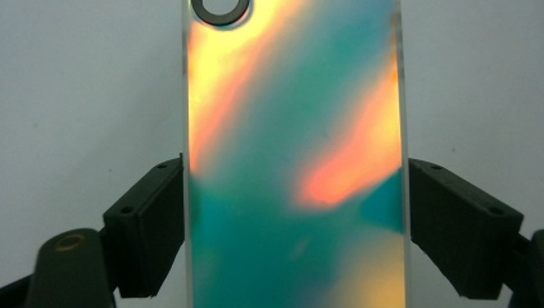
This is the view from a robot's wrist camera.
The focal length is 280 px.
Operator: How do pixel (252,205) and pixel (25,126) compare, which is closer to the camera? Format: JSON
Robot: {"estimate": "pixel (252,205)"}
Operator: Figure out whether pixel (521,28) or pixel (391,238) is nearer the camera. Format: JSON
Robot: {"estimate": "pixel (391,238)"}
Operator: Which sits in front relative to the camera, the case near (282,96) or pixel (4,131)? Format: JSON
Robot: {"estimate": "case near (282,96)"}
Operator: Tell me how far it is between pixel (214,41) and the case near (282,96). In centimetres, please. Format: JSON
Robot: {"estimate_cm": 2.5}
